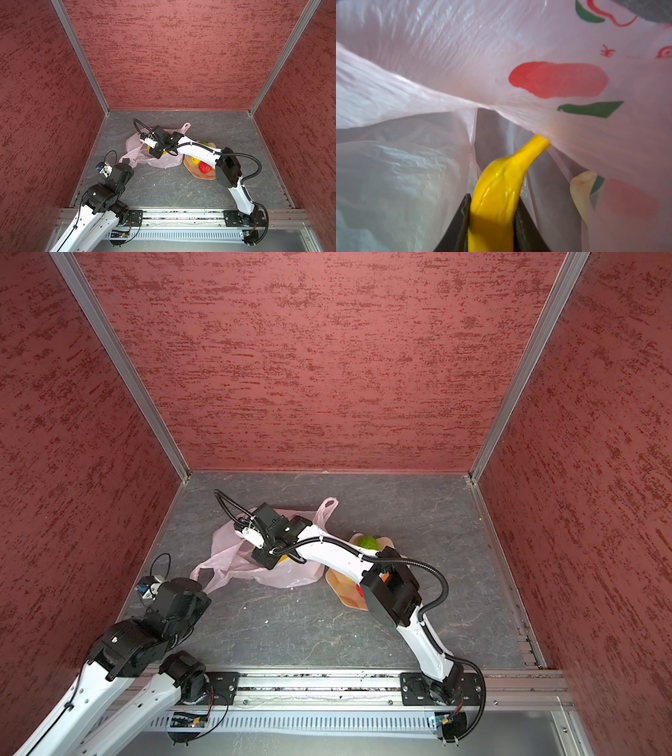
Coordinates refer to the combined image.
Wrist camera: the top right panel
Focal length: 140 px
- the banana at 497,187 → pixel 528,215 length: 2 cm
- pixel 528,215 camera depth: 7 cm
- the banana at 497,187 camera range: 7 cm
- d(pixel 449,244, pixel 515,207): 3 cm
